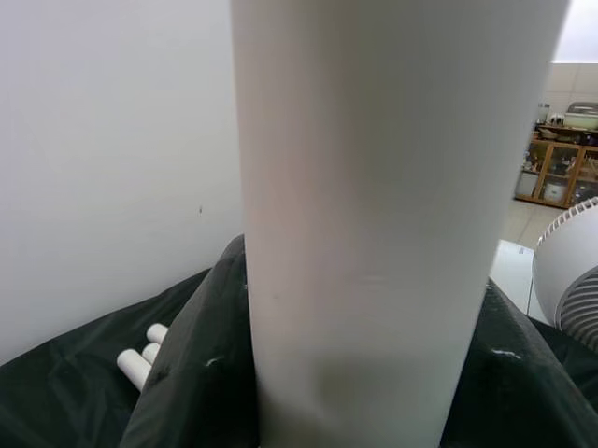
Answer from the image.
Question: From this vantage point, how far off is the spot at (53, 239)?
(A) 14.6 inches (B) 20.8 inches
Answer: B

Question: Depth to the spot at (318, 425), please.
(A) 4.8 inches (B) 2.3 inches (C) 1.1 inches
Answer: B

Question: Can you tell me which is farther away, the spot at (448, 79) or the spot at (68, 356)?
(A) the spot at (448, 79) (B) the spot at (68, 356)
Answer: B

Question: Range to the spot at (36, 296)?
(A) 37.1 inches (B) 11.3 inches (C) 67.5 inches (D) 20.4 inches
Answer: D

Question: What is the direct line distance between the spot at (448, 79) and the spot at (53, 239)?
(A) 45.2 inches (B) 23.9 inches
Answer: B

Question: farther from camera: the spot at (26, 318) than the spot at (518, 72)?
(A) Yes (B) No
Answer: A

